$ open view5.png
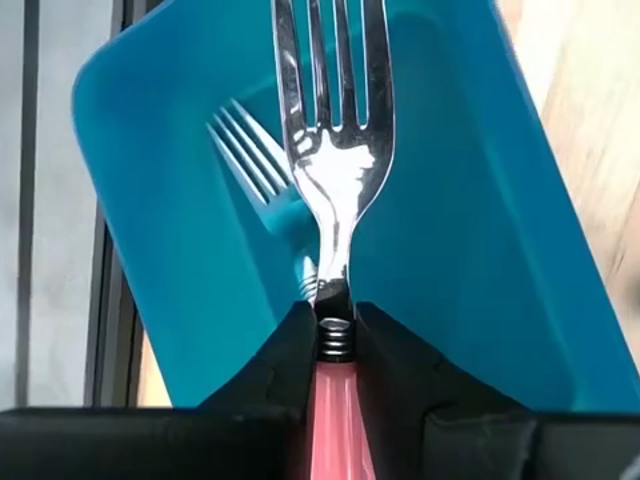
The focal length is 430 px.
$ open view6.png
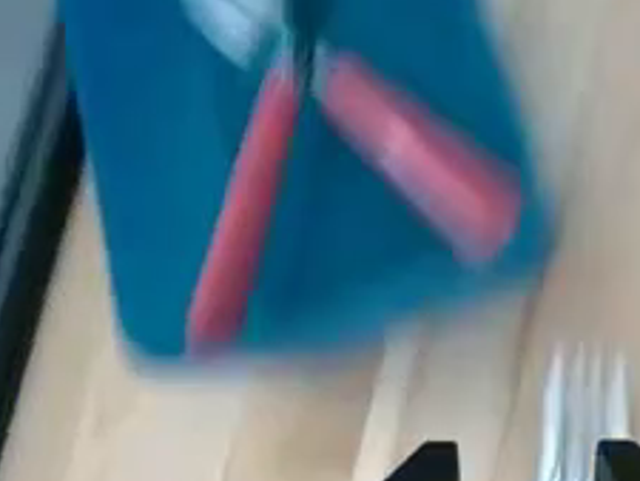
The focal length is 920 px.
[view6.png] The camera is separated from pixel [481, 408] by 0.28 m.
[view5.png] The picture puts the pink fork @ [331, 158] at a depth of 0.10 m.
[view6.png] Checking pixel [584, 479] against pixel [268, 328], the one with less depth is pixel [584, 479].
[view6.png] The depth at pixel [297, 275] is 0.32 m.
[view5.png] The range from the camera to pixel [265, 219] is 0.19 m.
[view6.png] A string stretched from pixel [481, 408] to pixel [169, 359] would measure 0.10 m.
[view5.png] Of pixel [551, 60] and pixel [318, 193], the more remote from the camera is pixel [551, 60].
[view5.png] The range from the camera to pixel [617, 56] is 0.15 m.
